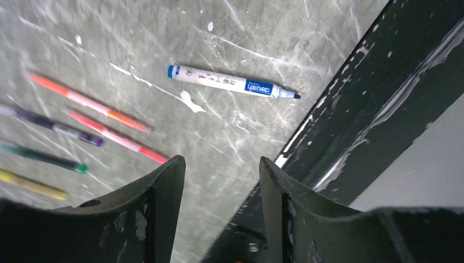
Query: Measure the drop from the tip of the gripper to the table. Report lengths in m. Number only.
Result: 0.124
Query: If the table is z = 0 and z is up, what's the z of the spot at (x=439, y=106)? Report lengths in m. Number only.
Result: 0.000
